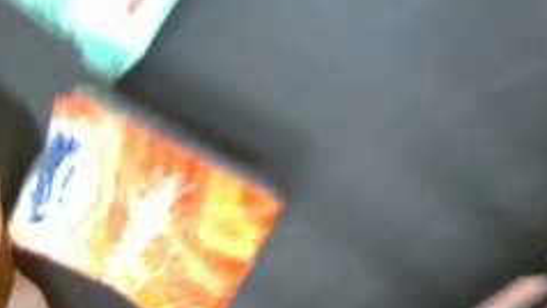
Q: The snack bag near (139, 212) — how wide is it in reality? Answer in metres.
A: 0.049 m
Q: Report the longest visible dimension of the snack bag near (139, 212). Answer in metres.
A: 0.072 m
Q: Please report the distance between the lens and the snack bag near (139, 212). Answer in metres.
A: 0.227 m
